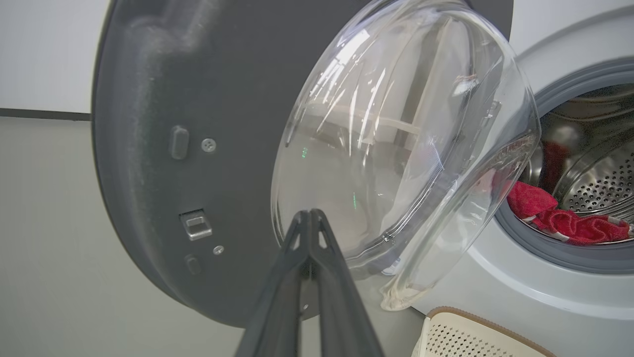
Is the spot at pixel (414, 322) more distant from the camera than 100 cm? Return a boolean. False
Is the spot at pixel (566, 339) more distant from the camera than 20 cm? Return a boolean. True
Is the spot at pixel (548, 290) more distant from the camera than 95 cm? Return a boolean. False
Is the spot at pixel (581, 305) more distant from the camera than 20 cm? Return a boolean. True
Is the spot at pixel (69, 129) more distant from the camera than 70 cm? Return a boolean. True
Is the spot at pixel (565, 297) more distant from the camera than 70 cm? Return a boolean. False
